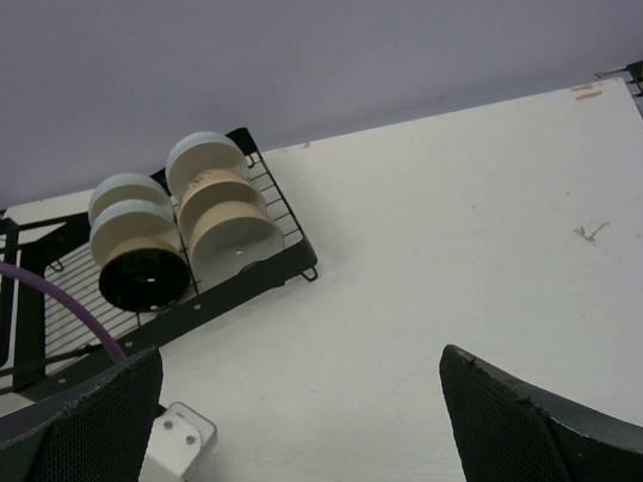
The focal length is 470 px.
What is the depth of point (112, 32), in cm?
64.6
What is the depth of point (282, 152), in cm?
75.6
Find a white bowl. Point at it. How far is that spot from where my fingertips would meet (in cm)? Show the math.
Where the fingertips would meet: pixel (301, 347), depth ≈ 14.9 cm
White bowl: pixel (202, 152), depth ≈ 63.9 cm
Forward = object depth - fingertip depth = 63.9 - 14.9 = 49.0 cm
Right of the fingertips ≈ -14.0 cm
Down from the fingertips ≈ -20.8 cm
Straight-line distance = sqrt(forward^2 + right^2 + down^2) = sqrt(49.0^2 + (-14.0)^2 + (-20.8)^2) = 55.0 cm
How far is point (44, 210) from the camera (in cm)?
89.7
